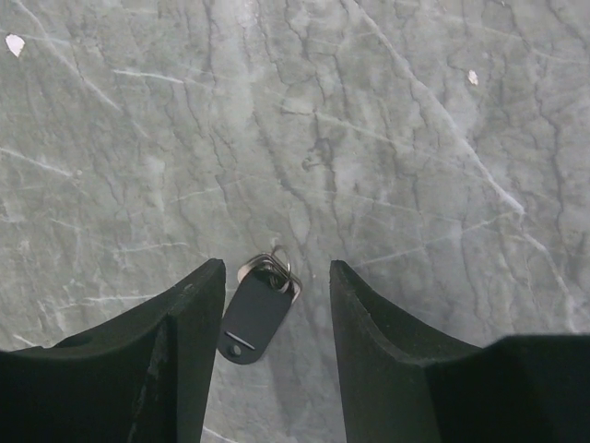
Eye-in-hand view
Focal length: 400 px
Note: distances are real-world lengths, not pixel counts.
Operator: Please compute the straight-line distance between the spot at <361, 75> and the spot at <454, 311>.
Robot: 9.0 centimeters or so.
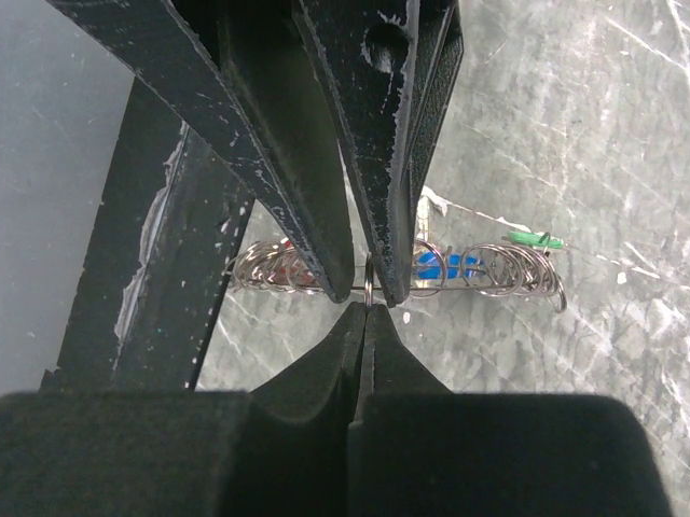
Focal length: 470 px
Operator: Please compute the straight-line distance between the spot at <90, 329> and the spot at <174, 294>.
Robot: 8.0 centimeters or so.
